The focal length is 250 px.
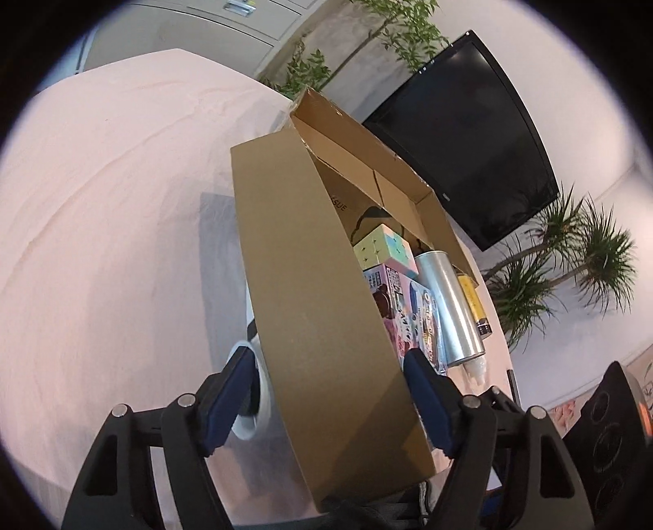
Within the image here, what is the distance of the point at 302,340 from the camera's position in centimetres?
10.9

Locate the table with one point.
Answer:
(102, 204)

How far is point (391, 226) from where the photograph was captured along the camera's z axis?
291mm

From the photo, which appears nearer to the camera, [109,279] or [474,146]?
[109,279]

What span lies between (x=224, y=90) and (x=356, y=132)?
10.57 inches

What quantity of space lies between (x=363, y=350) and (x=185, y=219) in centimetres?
15.6

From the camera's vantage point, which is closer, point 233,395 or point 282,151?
point 233,395

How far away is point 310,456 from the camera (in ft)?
0.290

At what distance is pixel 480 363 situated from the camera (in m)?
0.343

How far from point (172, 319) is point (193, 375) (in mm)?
35

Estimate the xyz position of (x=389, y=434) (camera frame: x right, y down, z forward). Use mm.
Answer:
(27, 67, 90)

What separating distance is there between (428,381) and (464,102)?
3.486 ft

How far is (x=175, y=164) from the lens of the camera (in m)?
0.181

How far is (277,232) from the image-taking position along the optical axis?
5.26 inches

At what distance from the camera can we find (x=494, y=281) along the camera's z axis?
1.387 metres

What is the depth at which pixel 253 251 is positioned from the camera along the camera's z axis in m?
0.129

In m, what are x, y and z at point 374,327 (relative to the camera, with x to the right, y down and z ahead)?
(0.022, 0.023, 0.110)

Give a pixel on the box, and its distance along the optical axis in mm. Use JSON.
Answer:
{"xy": [327, 294], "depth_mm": 118}

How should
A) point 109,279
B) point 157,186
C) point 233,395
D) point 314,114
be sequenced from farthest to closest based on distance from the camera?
point 314,114, point 157,186, point 109,279, point 233,395
